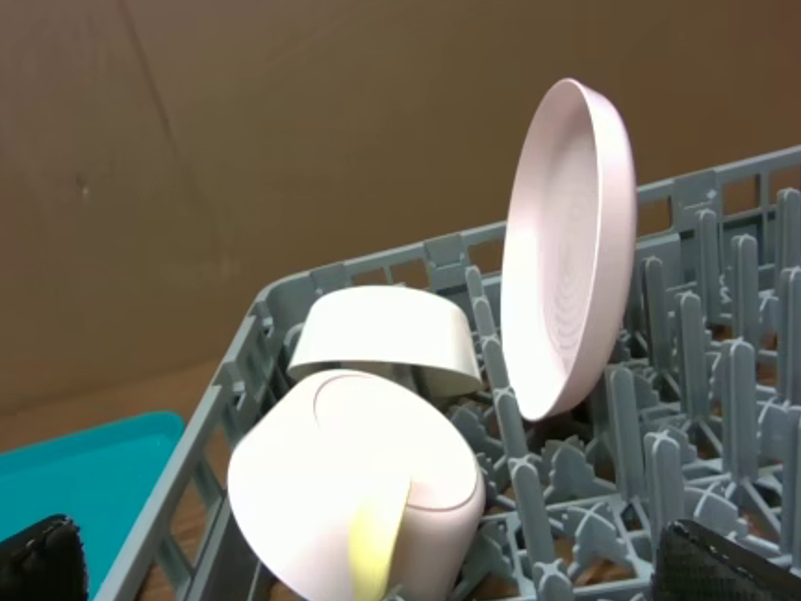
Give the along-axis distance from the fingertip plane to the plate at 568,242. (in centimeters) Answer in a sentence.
For the fingertips to be even with the plate at 568,242, the arm must advance 27.4 centimeters.
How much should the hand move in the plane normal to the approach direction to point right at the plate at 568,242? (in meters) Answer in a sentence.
In the tool frame, pointing the fingers straight at the plate at 568,242 calls for a shift of 0.117 meters right and 0.028 meters down.
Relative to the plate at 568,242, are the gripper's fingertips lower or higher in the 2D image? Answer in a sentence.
The gripper's fingertips are lower in the 2D image.
